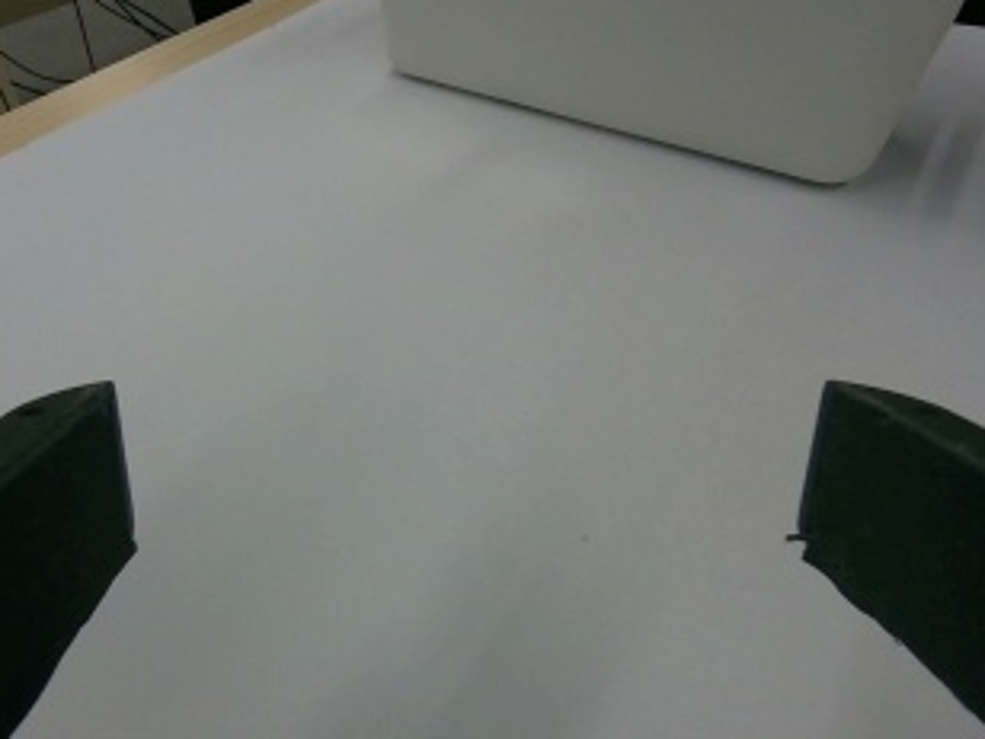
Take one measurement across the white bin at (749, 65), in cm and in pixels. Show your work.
Real span ≈ 24.7 cm
Edge pixels: (414, 76), (919, 76)
Apparent span = 919 − 414 = 505 px
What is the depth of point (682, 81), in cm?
31.9
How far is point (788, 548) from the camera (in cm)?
19.8
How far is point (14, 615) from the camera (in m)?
0.07
